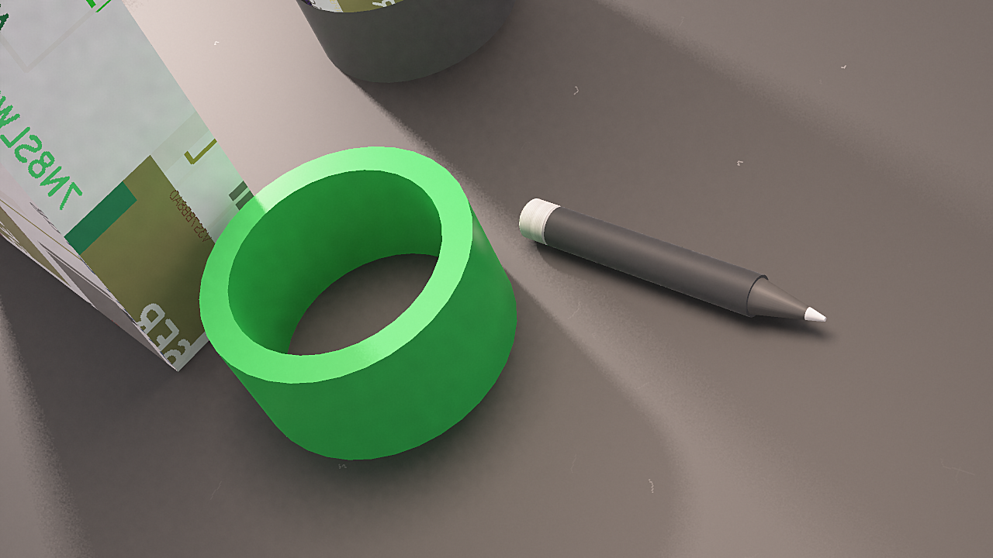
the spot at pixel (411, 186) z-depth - 534 mm
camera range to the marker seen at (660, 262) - 520 mm
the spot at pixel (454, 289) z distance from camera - 495 mm
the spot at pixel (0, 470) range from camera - 576 mm
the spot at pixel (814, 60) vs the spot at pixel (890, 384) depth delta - 89 mm
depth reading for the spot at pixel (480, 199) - 581 mm
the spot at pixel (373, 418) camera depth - 507 mm
